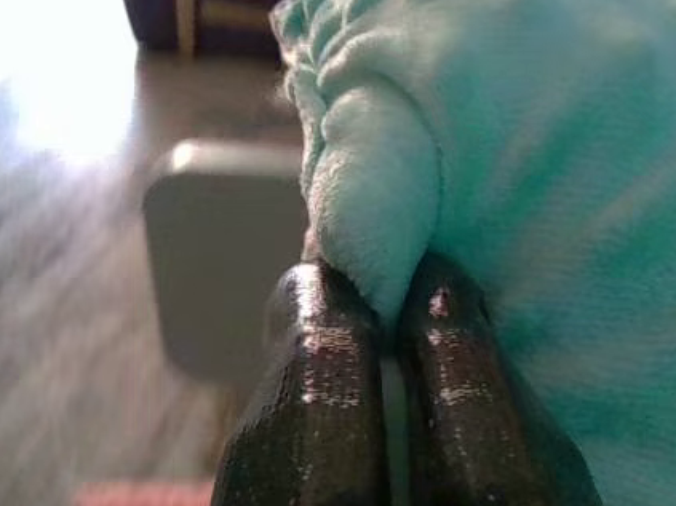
<question>Say which is more distant from the camera: the spot at pixel (433, 267) or the spot at pixel (160, 292).</question>
<answer>The spot at pixel (160, 292) sits farther back.</answer>
<question>Can you tell me which is farther away, the spot at pixel (133, 361) or the spot at pixel (473, 189)?</question>
<answer>The more distant is the spot at pixel (133, 361).</answer>
<question>Is the separation between the spot at pixel (325, 256) and the camera under 20 cm? (yes/no)</question>
<answer>yes</answer>
<question>Find the distance between the spot at pixel (398, 249) and the camera.</question>
<answer>Depth: 8.6 cm.</answer>
